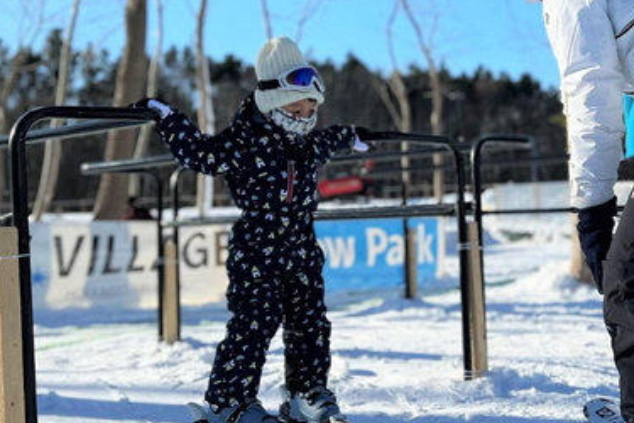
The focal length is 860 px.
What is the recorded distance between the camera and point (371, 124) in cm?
4681

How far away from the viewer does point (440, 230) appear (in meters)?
9.69

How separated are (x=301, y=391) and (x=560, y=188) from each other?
16050 mm

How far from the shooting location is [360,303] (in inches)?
295

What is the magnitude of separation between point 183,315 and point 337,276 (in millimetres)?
2041

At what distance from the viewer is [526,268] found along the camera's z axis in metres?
10.6

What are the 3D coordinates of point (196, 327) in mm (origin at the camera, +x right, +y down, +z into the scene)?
(-874, 862, 6567)

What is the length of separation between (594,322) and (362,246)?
4178 millimetres

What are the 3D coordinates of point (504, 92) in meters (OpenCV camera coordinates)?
(10.64, -6.78, 48.01)

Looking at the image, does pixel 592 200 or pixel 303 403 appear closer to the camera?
pixel 592 200

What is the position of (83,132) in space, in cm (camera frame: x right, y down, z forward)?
(-89, -30, 350)

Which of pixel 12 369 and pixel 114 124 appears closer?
pixel 12 369

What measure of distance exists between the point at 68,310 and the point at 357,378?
451 centimetres

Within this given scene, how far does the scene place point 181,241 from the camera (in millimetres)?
8579

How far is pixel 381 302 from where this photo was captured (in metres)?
7.17

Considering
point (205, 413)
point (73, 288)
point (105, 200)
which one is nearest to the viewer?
point (205, 413)

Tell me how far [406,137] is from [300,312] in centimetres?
113

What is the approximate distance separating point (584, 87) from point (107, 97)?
42.4 metres

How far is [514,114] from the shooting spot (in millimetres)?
47726

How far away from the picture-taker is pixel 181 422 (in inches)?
134

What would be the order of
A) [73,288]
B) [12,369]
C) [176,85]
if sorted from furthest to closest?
[176,85], [73,288], [12,369]

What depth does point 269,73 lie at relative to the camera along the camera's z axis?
2.92 metres

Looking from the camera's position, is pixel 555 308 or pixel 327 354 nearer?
pixel 327 354
